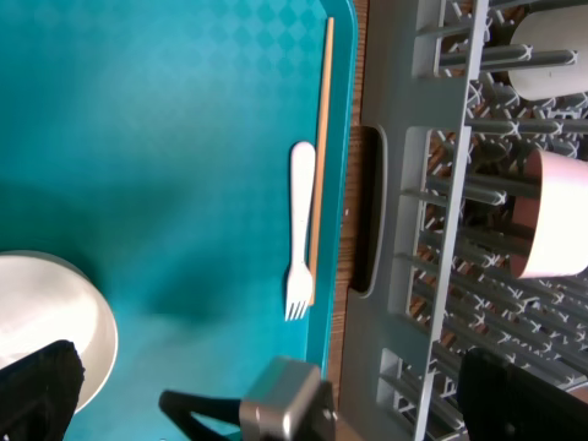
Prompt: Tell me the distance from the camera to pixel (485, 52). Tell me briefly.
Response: Looks like 312 millimetres.

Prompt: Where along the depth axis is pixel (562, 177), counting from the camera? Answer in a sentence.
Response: Pixel (562, 177) sits about 341 millimetres away.

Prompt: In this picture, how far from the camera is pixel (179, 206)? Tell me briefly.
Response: Close to 293 millimetres.

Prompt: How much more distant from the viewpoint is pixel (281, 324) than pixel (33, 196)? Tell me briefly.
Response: About 113 millimetres.

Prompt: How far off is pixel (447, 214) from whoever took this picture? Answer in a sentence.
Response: The depth is 284 millimetres.

